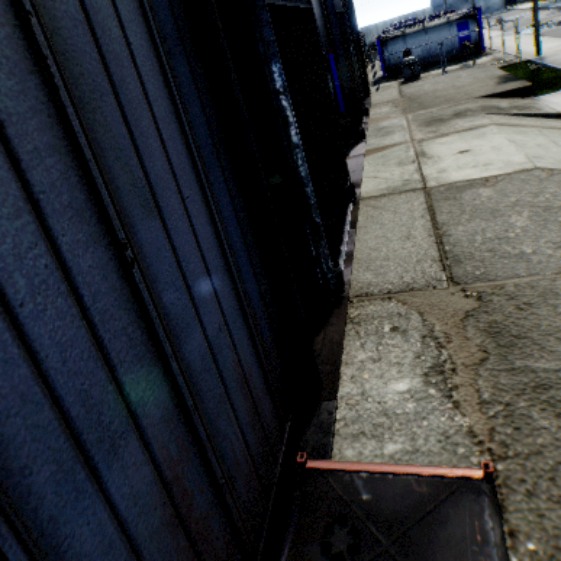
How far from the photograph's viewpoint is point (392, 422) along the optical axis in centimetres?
509

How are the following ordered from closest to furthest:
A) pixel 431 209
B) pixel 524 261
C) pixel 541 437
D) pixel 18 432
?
pixel 18 432 → pixel 541 437 → pixel 524 261 → pixel 431 209

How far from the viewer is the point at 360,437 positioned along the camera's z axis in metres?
5.02

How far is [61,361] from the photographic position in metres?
2.02

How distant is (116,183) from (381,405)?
3920 mm

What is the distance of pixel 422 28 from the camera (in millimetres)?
31799

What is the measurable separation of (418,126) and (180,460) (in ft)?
50.5

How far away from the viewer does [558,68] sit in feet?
67.7

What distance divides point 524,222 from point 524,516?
542 centimetres

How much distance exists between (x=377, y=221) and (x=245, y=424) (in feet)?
21.9

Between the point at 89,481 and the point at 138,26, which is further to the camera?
the point at 138,26

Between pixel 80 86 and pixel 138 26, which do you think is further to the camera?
pixel 138 26

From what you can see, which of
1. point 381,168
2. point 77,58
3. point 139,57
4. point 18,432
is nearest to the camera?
point 18,432

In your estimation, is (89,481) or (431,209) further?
(431,209)

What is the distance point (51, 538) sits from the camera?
1.90m

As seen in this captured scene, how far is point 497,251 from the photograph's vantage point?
7.47 m

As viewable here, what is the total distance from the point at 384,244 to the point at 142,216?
6533mm

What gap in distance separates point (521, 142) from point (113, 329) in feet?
40.3

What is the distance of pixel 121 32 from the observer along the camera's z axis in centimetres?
269

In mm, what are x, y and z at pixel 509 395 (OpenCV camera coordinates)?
(2275, 1106, 5034)

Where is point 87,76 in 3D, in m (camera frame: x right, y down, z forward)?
(-1.06, -1.12, 2.34)

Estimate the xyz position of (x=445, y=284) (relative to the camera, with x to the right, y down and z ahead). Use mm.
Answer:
(2377, 13, 7025)

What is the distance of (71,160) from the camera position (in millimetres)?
2172
